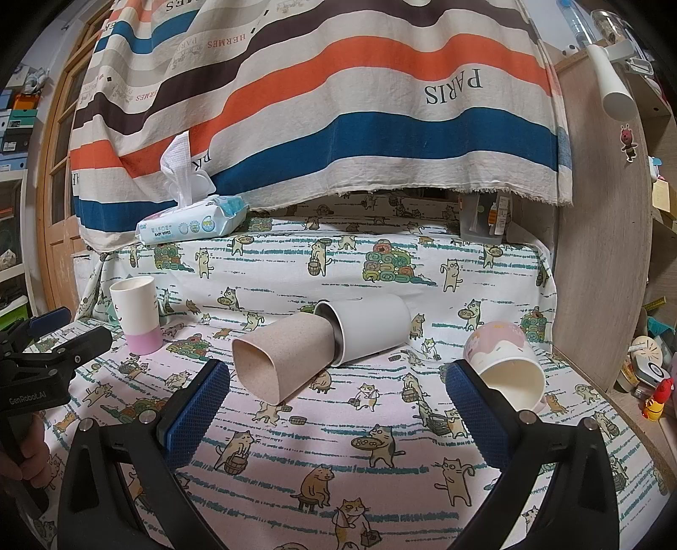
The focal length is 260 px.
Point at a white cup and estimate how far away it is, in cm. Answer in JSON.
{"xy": [368, 330], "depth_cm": 29.8}
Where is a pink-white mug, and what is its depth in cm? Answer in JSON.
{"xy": [505, 366], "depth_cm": 19.8}
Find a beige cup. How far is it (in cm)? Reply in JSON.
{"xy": [281, 360], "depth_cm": 23.0}
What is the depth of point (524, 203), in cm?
39.9
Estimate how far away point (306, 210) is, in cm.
51.7
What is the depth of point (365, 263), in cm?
36.7
